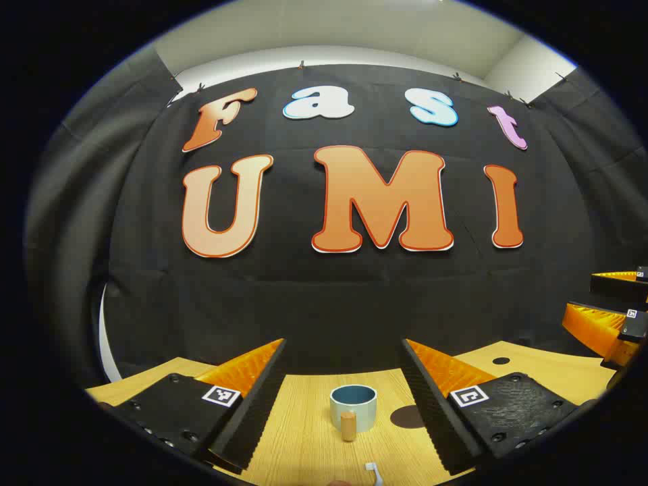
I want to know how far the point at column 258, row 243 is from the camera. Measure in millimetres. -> roughly 539 millimetres
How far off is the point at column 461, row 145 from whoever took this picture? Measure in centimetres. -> roughly 54.3 centimetres
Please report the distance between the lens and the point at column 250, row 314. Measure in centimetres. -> roughly 52.9 centimetres
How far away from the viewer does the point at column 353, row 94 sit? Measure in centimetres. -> roughly 58.2 centimetres
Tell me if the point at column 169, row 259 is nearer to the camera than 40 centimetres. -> no
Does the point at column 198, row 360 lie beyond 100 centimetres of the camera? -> no
